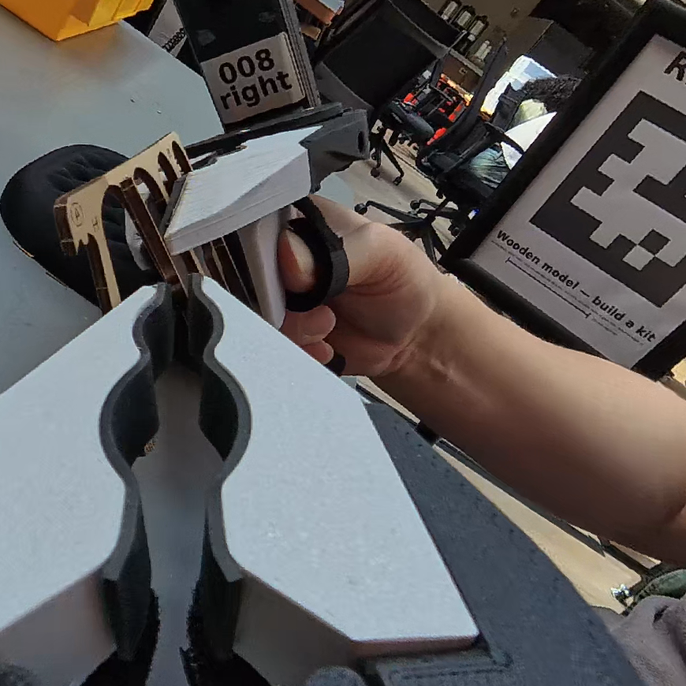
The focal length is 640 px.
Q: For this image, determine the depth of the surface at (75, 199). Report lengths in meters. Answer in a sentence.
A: From where the picture was taken, the surface at (75, 199) is about 0.132 meters away.
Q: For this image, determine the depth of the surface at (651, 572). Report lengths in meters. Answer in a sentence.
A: From where the picture was taken, the surface at (651, 572) is about 0.542 meters away.
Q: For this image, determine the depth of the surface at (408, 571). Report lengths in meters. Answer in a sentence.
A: From where the picture was taken, the surface at (408, 571) is about 0.075 meters away.
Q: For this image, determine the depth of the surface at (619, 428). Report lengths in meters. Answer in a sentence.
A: From where the picture was taken, the surface at (619, 428) is about 0.375 meters away.
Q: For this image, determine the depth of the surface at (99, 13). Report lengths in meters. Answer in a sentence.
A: From where the picture was taken, the surface at (99, 13) is about 0.462 meters away.
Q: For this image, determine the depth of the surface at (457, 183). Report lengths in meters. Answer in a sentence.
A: From where the picture was taken, the surface at (457, 183) is about 3.371 meters away.
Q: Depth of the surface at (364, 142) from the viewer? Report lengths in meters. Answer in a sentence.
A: The surface at (364, 142) has a depth from the camera of 0.226 meters.
